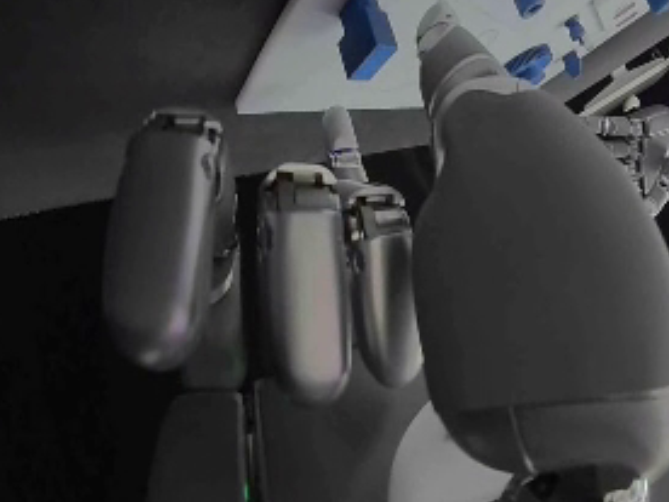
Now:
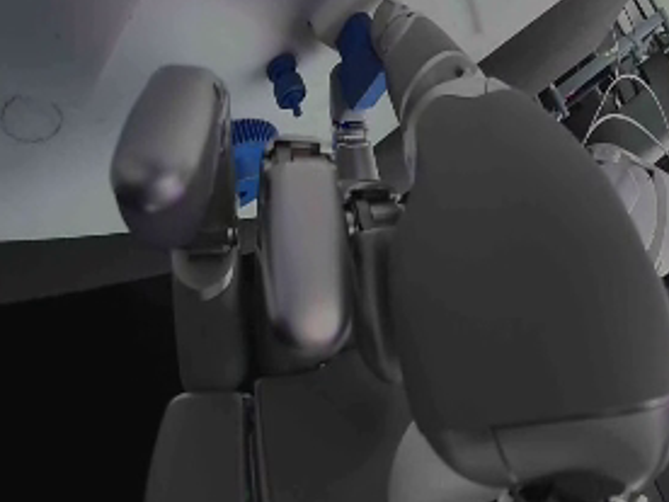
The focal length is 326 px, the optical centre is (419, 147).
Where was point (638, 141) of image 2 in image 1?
out of view
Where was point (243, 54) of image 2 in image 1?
[564, 14]
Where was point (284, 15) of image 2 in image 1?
out of view
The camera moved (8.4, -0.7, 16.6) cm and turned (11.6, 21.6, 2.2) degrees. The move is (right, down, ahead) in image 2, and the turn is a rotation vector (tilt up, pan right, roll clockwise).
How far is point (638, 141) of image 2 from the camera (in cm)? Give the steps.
In image 1: out of view, so can't triangulate
Depth by eye ≈ 123.4 cm
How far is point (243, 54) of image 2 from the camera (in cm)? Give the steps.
In image 1: (564, 14)
Lens distortion: too large to triangulate
Depth by eye ≈ 11.4 cm
